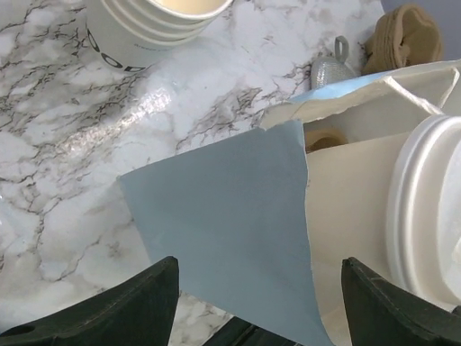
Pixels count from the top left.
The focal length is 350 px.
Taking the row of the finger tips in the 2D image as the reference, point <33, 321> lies below it.
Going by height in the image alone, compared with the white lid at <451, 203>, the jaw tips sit lower.
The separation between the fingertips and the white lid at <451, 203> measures 3.2 in.
